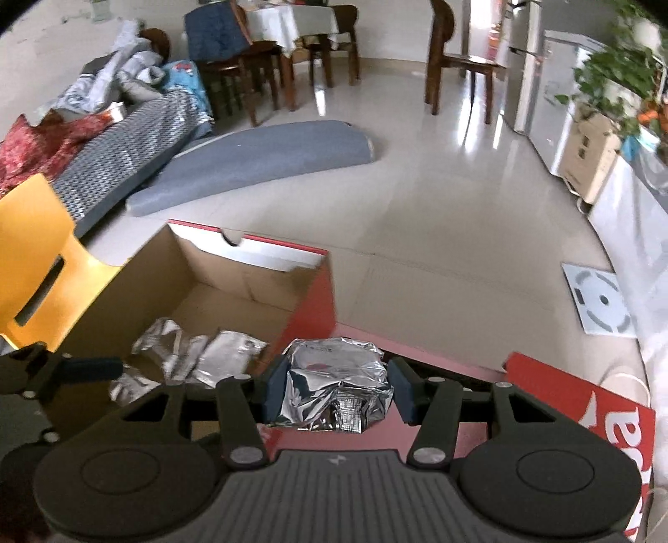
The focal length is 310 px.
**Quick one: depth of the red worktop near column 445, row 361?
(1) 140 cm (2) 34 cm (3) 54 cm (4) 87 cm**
(2)

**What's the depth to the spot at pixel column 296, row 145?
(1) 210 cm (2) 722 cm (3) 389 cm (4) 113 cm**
(4)

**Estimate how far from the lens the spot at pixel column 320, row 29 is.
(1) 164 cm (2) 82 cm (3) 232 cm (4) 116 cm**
(1)

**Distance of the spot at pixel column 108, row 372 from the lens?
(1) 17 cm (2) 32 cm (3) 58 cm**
(1)

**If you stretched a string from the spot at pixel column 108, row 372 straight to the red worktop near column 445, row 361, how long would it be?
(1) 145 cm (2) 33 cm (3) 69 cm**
(2)

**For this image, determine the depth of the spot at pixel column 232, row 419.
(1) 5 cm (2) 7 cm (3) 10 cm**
(2)

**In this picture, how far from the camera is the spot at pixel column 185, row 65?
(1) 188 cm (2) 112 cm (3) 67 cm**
(2)

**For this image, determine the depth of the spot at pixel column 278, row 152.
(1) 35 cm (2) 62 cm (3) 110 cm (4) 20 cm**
(3)

